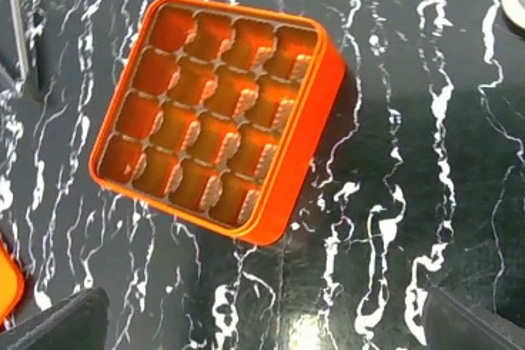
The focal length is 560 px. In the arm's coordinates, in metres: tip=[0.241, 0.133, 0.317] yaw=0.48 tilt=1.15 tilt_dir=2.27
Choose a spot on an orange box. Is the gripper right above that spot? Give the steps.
Orange box: pixel (253, 75)
Spot straight below the gripper: (442, 338)
Offset right in the picture ≈ -0.133 m
Offset up in the picture ≈ 0.221 m
Picture right, in the arm's axes = (cos(yaw), sin(yaw)) = (cos(0.48), sin(0.48)) = (0.887, 0.462)
Picture up, in the arm's axes = (-sin(yaw), cos(yaw)) = (-0.462, 0.887)
Move = offset right · picture right + offset up · picture up = -0.133 · (0.887, 0.462) + 0.221 · (-0.462, 0.887) = (-0.220, 0.135) m
New position = tip + move = (0.241, 0.133) + (-0.220, 0.135) = (0.021, 0.268) m
Distance to move = √((-0.220)² + 0.135²) = 0.258 m
Lined up (within 0.02 m)? 0.258 ≥ 0.02, so no
